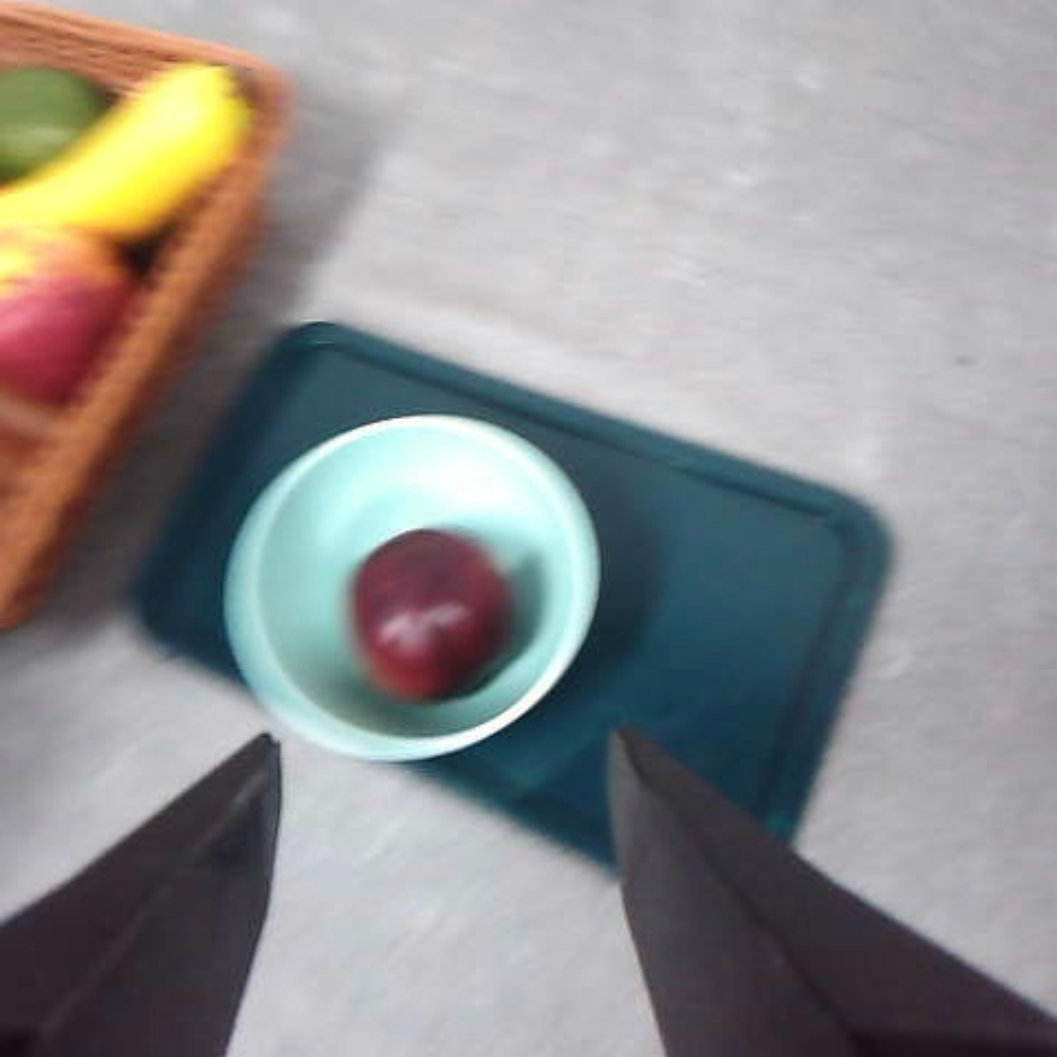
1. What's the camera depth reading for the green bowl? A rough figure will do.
15 in
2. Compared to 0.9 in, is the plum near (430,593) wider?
yes
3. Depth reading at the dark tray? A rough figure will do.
15 in
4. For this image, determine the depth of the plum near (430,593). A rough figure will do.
13 in
